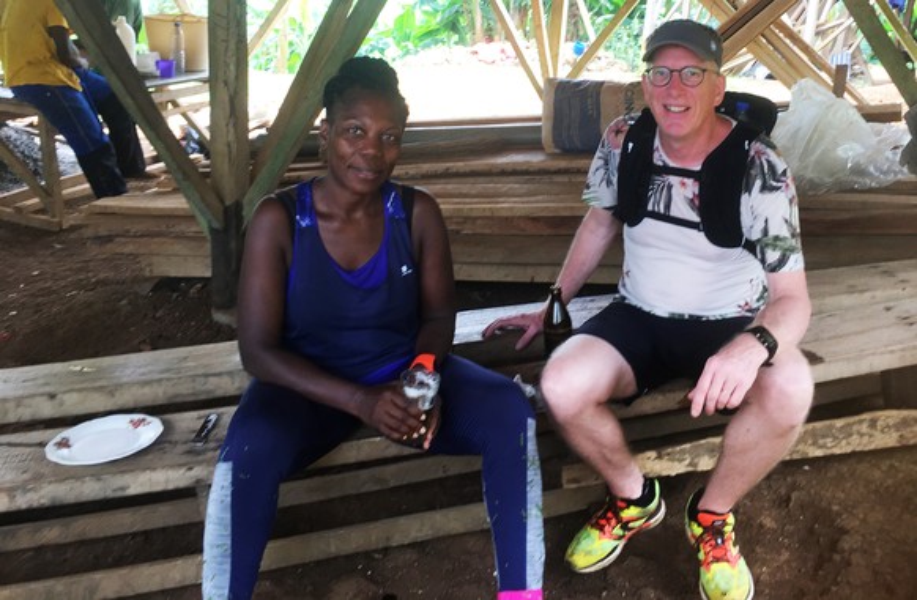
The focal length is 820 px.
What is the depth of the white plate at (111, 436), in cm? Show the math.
Endpoints: (44, 454), (163, 424)
Physical size ≈ 36.7 cm
Size in the image = √((163 − 44)² + (454 − 424)²) = 123 px
Depth = focal length × physical size / size in the image = 820 × 36.7 / 123 = 244.7 cm
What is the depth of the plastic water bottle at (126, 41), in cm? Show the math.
Endpoints: (113, 21), (137, 64)
Physical size ≈ 37.9 cm
Size in the image = √((137 − 113)² + (64 − 21)²) = 49 px
Depth = focal length × physical size / size in the image = 820 × 37.9 / 49 = 634.2 cm
